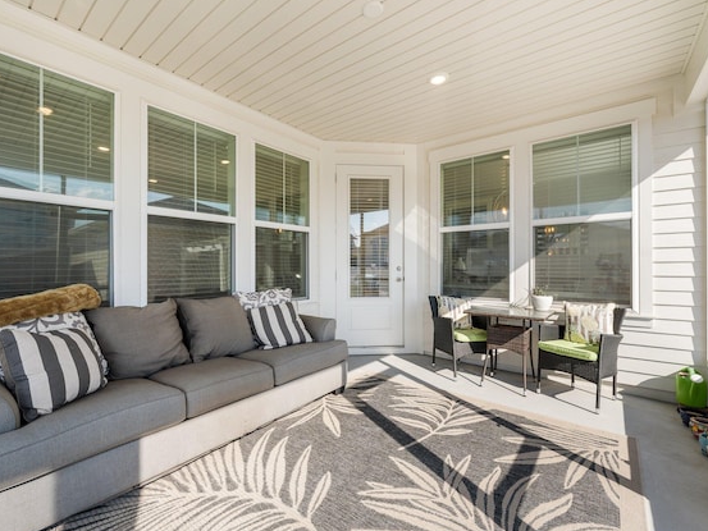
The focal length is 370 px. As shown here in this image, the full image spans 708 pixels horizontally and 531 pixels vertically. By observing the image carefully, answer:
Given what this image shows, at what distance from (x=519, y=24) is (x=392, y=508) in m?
3.06

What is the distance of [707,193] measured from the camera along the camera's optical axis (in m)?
3.03

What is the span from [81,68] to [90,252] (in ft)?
4.39

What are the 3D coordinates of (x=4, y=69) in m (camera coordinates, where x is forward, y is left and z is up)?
(2.30, 2.26, 1.27)

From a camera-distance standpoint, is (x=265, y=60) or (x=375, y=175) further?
(x=375, y=175)

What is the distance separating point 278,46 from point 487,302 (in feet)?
11.0

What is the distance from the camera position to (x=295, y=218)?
175 inches

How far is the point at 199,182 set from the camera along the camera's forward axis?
11.2 feet

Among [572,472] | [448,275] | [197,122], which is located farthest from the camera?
[448,275]

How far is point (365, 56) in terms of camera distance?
290 cm

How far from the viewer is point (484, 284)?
4407 mm

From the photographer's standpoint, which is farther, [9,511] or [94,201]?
[94,201]

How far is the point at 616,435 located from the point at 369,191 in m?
3.52

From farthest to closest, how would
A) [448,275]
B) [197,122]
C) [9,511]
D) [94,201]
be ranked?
[448,275] → [197,122] → [94,201] → [9,511]

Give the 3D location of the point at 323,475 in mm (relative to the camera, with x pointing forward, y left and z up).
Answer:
(2062, 176, -1176)

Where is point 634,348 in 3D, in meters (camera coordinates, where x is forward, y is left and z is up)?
(3.42, -2.54, -0.75)

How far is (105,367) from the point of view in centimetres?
222

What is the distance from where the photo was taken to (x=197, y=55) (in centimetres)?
286

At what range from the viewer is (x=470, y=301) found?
4.34m

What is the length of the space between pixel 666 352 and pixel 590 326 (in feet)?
2.13

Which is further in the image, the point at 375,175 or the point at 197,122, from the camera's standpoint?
the point at 375,175

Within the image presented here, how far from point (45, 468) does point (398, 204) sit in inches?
165

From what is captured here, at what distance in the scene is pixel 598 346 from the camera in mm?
3077
